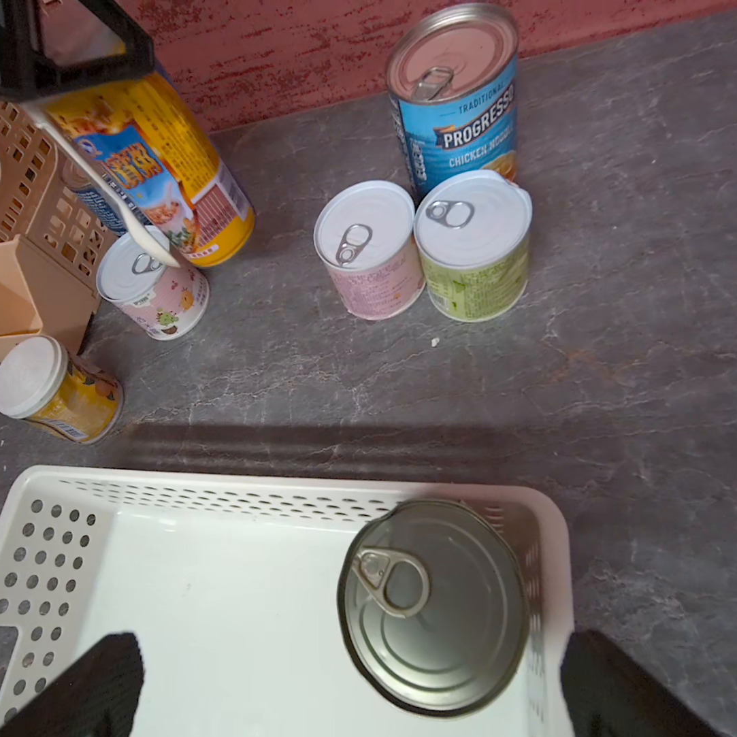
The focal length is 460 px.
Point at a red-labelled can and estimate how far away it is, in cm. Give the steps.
Location: (434, 608)
Endpoints: (343, 630), (523, 586)
Size in the image = sqrt((523 - 343)^2 + (630 - 586)^2) = 185 px
True size ≈ 7.2 cm
Distance = focal length * true size / size in the image = 460 * 7.2 / 185 = 17.9 cm
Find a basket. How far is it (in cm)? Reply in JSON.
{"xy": [44, 565], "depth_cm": 31.8}
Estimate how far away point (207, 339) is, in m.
0.421
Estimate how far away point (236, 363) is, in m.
0.399
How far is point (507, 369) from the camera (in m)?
0.319
